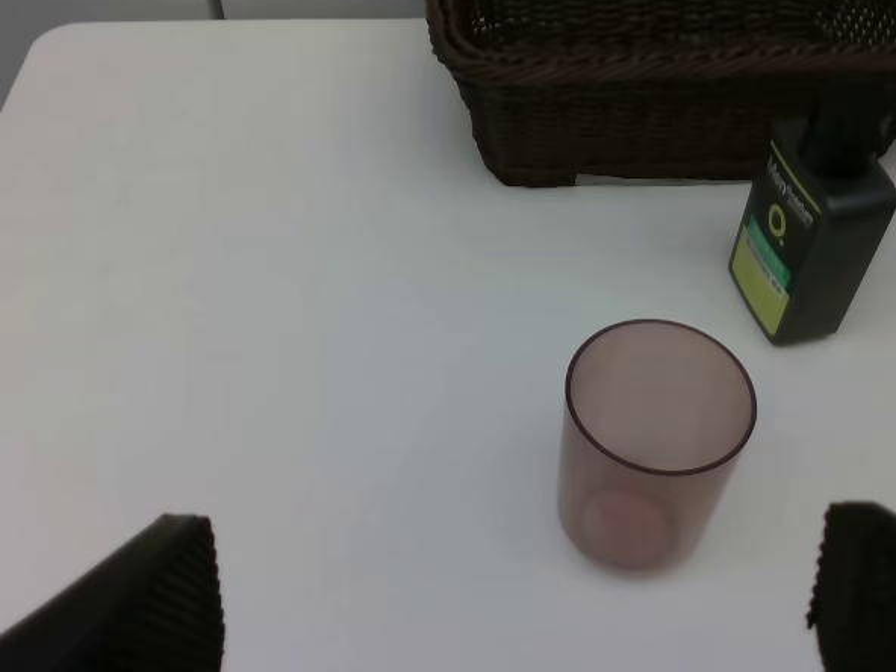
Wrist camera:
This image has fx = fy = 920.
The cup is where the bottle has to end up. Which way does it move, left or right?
left
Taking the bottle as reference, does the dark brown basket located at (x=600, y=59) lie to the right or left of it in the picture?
left
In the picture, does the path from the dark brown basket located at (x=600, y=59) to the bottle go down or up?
down
